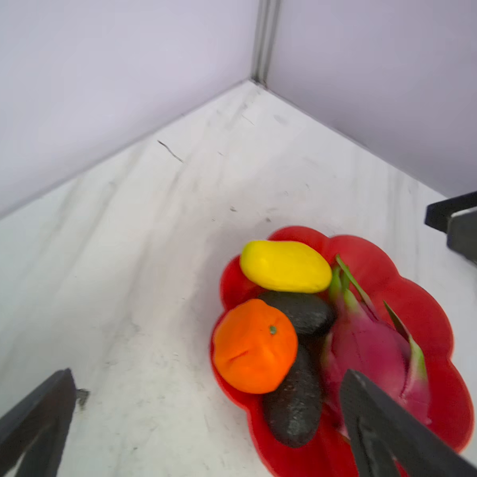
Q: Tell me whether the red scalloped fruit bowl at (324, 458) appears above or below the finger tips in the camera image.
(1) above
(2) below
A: 2
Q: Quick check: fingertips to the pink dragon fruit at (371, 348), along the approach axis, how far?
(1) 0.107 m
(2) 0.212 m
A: 1
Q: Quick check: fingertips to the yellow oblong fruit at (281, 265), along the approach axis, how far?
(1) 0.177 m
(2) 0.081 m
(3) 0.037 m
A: 1
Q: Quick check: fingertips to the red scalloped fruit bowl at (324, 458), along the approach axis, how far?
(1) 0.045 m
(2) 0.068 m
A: 2
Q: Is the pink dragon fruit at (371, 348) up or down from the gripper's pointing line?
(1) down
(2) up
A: 1
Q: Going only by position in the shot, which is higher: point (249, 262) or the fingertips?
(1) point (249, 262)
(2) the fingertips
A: 1
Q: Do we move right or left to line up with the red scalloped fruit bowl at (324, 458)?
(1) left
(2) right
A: 2
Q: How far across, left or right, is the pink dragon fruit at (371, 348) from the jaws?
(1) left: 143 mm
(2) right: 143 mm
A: 2
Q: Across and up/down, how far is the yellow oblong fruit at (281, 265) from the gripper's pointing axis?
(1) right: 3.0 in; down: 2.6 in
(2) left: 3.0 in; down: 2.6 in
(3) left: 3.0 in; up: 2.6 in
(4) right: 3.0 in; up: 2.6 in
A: 1
